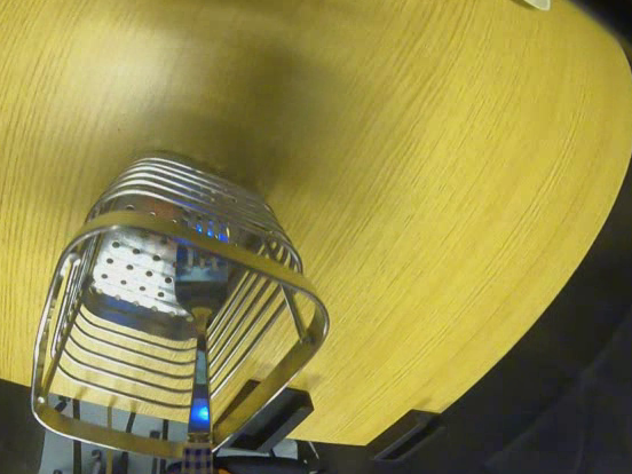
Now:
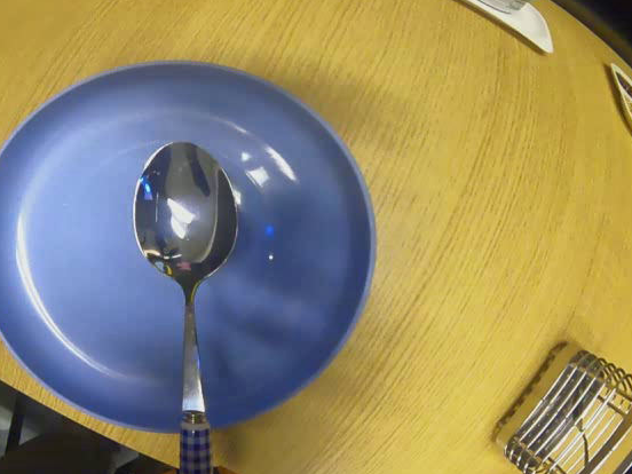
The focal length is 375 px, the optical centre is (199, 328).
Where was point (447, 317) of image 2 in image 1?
out of view
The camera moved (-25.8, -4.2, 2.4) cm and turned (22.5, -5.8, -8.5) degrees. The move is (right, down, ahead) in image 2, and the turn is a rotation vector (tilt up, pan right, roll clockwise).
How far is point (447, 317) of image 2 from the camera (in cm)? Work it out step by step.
Same point in image 1: out of view, so can't triangulate
Estimated depth ≈ 18.0 cm
